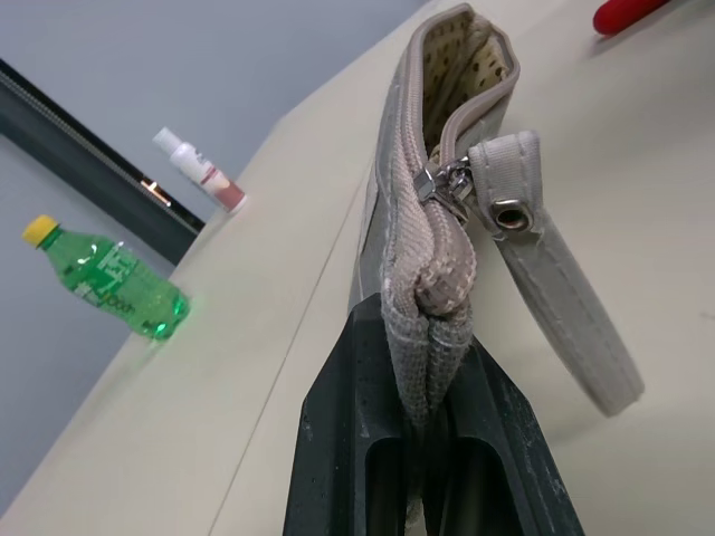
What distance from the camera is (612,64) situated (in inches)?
8.89

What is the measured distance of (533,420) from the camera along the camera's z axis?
2.50 inches

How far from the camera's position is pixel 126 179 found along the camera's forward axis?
851 millimetres

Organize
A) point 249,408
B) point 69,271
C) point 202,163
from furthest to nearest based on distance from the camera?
point 202,163, point 69,271, point 249,408

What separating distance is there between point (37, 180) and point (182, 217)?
26.2 cm

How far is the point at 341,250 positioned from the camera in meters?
0.31

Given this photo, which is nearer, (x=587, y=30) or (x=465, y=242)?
(x=465, y=242)

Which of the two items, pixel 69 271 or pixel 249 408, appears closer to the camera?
pixel 249 408

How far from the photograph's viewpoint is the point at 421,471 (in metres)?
0.07

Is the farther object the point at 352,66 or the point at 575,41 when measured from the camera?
the point at 352,66

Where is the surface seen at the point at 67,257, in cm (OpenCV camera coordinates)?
(-27.2, -1.3, 40.9)

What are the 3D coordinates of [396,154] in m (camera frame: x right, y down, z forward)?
(0.008, -0.024, 0.092)

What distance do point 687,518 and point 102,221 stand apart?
3.262 ft

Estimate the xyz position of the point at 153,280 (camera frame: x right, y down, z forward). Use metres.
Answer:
(-0.209, 0.010, 0.451)

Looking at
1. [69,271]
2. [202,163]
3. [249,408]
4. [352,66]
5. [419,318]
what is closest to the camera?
[419,318]

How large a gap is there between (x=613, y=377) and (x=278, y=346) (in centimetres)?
21.9

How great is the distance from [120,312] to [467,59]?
407 mm

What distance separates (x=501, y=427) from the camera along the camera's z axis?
60 mm

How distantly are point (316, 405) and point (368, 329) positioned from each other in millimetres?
15

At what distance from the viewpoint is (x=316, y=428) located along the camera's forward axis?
2.45 inches

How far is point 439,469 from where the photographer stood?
6.5 centimetres

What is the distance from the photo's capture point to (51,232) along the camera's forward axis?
0.41 metres
